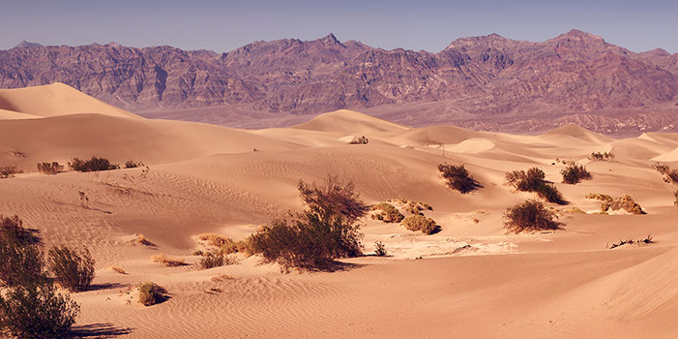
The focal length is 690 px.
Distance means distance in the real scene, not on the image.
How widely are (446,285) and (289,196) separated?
16.6m

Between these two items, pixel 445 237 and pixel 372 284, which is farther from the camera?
pixel 445 237

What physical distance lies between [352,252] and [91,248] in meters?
7.53

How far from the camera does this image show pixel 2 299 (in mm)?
11480

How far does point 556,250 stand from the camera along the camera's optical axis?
59.5 ft

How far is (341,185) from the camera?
108ft

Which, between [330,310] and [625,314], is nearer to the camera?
[625,314]

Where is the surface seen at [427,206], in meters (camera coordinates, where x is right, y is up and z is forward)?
(3.84, -1.62, 29.53)

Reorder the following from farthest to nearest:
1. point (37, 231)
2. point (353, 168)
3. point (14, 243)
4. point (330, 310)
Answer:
point (353, 168) > point (37, 231) > point (14, 243) > point (330, 310)

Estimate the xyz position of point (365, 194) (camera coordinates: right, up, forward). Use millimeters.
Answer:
(1303, -1167, 32231)

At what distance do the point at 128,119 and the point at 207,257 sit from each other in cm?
4068

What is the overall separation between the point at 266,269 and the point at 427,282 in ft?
13.0

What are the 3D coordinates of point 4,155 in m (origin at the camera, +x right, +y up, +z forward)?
(-20.01, 0.78, 45.10)

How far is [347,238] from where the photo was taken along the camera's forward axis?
18849 millimetres

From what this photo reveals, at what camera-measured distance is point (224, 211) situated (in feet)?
87.3

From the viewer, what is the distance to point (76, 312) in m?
12.6

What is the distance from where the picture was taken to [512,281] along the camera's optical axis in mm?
14196

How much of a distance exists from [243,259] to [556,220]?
10.8 metres

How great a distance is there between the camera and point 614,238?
63.9 ft

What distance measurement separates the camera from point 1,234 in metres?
19.7

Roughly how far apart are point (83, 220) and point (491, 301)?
47.8 feet

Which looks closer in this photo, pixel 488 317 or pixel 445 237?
pixel 488 317

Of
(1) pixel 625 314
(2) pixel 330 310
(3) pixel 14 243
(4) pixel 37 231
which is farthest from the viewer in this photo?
(4) pixel 37 231
